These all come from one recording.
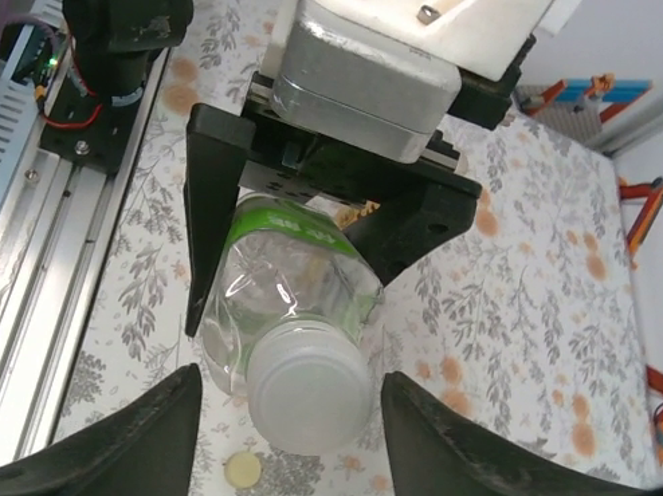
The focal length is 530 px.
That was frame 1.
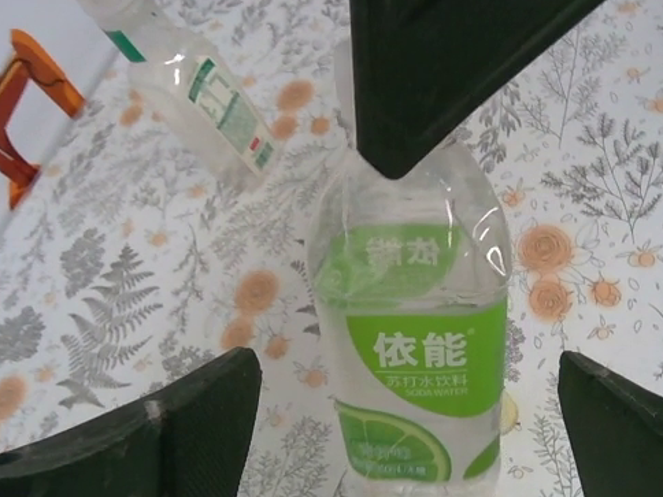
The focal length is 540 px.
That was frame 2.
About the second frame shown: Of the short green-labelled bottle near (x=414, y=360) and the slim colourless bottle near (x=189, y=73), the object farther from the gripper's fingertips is the slim colourless bottle.
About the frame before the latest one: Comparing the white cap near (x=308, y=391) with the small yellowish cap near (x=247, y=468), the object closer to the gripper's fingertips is the white cap.
